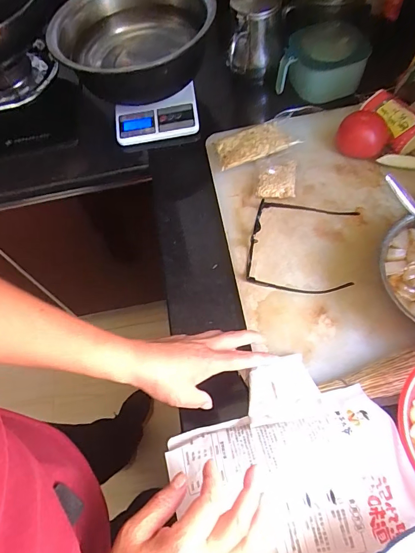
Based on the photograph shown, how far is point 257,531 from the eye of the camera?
0.353m

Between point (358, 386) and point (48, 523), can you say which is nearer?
point (48, 523)

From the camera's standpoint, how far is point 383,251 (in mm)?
483

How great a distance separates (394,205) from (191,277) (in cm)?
32.3

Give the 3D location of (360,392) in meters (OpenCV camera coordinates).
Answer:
(0.167, 0.127, 0.422)

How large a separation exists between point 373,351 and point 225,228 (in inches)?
10.68

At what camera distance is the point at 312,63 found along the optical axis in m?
0.661

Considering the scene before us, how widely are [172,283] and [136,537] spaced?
1.166 ft

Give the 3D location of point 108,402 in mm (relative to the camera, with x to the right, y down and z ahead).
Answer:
(-343, 436, 1330)

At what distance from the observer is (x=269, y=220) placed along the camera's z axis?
594 mm

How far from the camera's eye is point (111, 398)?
1332mm

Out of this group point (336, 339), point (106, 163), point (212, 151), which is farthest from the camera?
point (106, 163)

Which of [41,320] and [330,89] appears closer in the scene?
[41,320]

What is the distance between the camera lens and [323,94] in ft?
2.276

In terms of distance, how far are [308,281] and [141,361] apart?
27.4 centimetres

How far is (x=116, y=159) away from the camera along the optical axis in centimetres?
75.4

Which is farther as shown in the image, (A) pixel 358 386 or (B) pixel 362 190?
(B) pixel 362 190

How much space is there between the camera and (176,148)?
73.3cm

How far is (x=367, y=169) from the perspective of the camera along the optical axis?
610mm

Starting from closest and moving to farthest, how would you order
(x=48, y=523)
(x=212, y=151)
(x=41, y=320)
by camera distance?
(x=48, y=523) < (x=41, y=320) < (x=212, y=151)

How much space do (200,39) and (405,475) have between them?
644 mm

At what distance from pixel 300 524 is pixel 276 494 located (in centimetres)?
3.5

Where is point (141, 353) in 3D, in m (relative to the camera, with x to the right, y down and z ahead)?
(-0.063, 0.074, 0.372)
